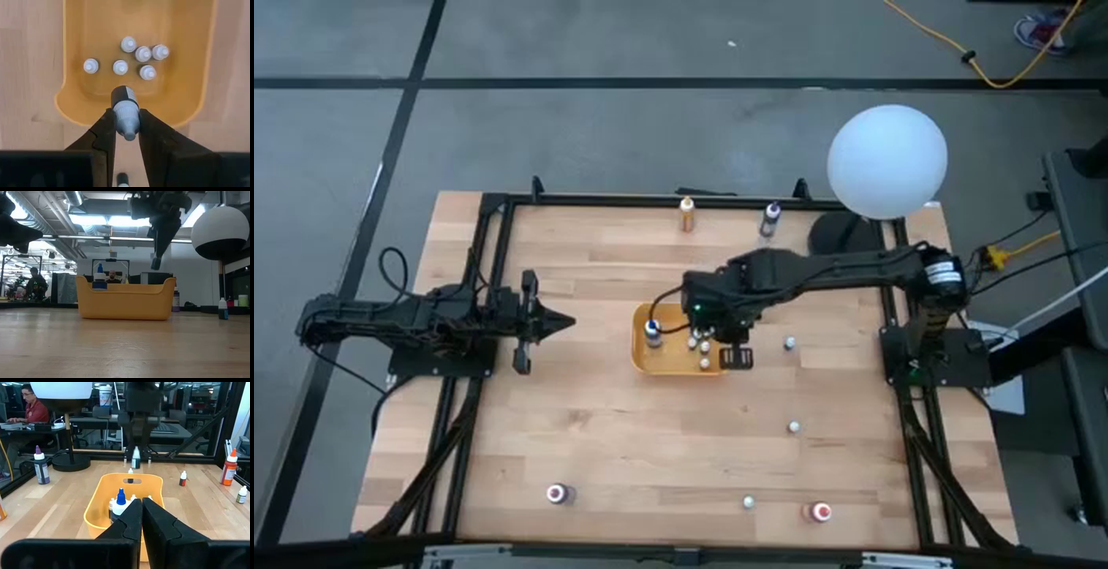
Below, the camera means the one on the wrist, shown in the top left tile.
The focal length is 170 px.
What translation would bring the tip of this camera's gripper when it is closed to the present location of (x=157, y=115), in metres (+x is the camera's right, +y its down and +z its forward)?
(0.036, 0.006, 0.088)

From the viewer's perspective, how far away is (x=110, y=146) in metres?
0.07

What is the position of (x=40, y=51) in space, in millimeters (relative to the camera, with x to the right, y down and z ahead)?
(-114, -57, 217)

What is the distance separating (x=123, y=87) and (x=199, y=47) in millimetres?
104

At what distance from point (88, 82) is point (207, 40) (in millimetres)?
147

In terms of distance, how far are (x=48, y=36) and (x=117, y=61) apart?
0.334ft

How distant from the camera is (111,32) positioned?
21.9 centimetres

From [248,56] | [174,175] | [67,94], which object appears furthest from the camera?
[248,56]

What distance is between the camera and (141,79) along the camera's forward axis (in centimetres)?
23.4

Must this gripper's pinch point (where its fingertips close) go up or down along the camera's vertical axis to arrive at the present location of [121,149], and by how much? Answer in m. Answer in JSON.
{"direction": "down", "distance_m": 0.066}

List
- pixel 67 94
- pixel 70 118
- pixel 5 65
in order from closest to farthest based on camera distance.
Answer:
1. pixel 70 118
2. pixel 67 94
3. pixel 5 65

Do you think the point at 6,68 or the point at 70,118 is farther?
the point at 6,68

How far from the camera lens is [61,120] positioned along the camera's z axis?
23.7cm

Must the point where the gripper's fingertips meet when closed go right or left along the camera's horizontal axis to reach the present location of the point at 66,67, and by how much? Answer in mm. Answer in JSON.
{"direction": "left", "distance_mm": 64}

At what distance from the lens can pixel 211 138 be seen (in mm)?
262

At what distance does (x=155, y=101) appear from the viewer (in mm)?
234

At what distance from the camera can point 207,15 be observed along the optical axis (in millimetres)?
169

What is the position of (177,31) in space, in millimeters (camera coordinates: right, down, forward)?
(65, -77, 215)

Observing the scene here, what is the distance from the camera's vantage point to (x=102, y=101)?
0.750ft

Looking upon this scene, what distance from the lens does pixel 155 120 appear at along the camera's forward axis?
89 millimetres

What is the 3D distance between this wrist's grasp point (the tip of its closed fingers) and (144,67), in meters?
0.11

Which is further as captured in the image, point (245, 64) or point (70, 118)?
point (245, 64)

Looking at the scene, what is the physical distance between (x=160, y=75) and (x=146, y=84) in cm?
2.3

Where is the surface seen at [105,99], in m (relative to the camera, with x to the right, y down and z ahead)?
(-0.027, 0.009, 0.231)

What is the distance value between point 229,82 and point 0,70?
319 millimetres
